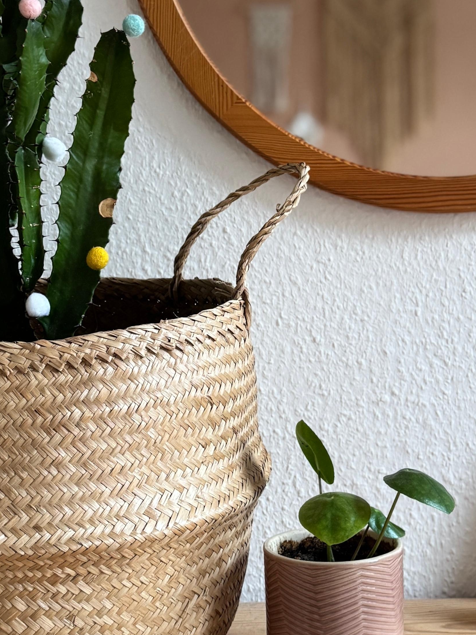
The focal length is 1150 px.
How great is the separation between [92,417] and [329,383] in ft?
1.24

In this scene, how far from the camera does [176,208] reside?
1.10m

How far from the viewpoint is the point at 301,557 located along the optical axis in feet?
3.03

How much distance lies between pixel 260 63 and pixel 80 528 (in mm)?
487

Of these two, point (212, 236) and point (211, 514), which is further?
point (212, 236)

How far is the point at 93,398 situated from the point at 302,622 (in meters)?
0.24

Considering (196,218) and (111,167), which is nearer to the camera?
(111,167)

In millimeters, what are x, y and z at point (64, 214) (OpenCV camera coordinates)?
(-134, -80, 891)

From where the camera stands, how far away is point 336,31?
107 centimetres

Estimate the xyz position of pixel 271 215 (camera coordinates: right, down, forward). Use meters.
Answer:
(0.03, -0.10, 1.10)

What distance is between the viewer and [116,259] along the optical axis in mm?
1102

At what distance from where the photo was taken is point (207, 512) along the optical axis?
84 cm

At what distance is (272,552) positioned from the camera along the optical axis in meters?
0.90

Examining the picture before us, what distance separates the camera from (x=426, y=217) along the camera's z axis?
1.11 metres

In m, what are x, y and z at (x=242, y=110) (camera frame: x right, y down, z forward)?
(0.00, -0.19, 1.06)

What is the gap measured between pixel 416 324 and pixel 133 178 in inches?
12.1

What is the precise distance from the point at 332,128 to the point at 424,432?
31cm

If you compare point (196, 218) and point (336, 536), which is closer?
point (336, 536)

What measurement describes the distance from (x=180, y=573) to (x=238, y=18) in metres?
0.51

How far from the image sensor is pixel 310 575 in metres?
0.86

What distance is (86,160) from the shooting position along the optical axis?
89cm
